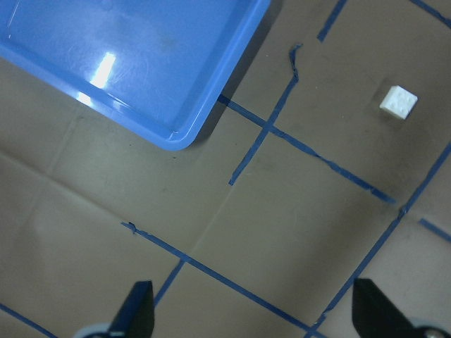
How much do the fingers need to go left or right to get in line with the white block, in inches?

8.6 in to the right

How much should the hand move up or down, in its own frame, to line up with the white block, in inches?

4.6 in up

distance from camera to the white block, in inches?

17.1 in

